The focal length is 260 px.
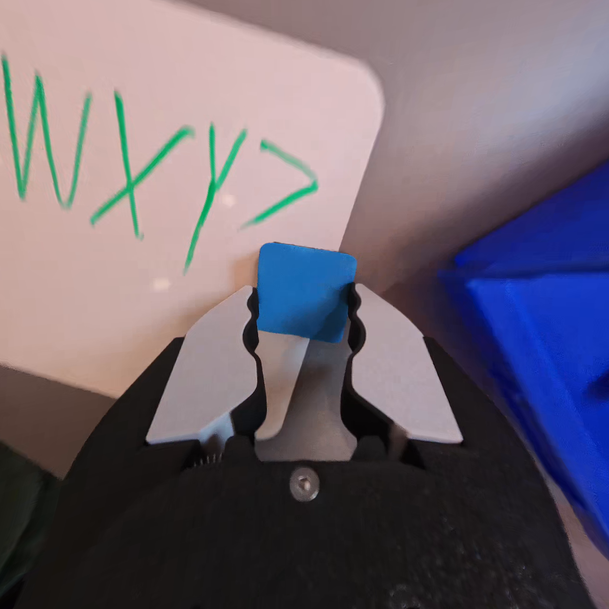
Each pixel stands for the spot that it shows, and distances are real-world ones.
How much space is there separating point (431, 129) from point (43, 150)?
0.21 metres

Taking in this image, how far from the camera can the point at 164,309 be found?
0.547ft

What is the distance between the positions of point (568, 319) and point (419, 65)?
0.16 m

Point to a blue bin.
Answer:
[533, 313]

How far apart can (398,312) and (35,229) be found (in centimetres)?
21.7

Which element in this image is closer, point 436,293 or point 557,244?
point 557,244

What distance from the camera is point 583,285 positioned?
0.471ft

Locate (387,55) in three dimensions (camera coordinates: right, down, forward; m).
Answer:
(0.040, -0.120, 0.123)

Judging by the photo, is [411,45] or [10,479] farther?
[10,479]

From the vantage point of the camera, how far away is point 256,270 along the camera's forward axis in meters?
0.15

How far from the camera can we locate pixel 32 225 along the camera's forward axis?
157mm

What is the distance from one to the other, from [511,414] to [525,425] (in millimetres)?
34

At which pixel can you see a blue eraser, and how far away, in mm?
[304,290], 133 mm

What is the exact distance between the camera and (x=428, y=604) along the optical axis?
0.04 metres

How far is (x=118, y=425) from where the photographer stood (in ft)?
0.21

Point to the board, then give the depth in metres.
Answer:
(198, 82), 0.131 metres

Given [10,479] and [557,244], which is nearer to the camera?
[557,244]

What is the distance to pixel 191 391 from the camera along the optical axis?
0.237 feet

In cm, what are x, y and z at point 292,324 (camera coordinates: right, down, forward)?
(-0.7, 1.1, 13.9)

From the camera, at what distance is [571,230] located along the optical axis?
0.269ft
